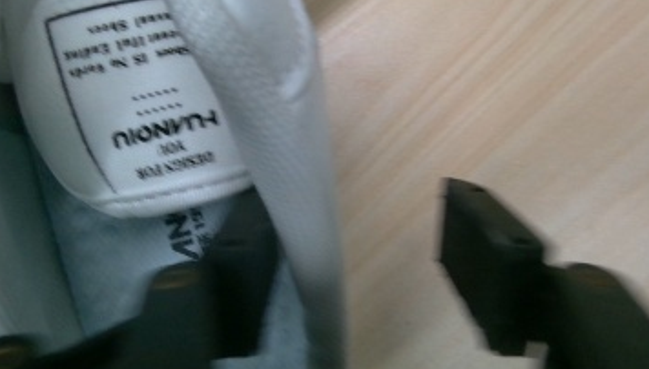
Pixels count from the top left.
[request] Given 230 millimeters, is the spot at (635, 263) nearer the camera than that? Return a boolean.
[reply] true
[request] Range to the spot at (502, 178)?
[reply] 164 millimeters
[request] How far are the spot at (500, 183) and the spot at (496, 83) from each other?
[reply] 42 millimeters
[request] Straight-line distance, the spot at (635, 263) to the spot at (502, 178)?
[reply] 66 millimeters
[request] Calculate the distance from the spot at (350, 30) to the spot at (493, 366).
[reply] 150 millimeters
[request] Need depth of the spot at (496, 83) from the camera.
[reply] 164 millimeters
[request] How far is the spot at (500, 183) from me, looking through this camera?
[reply] 164 millimeters
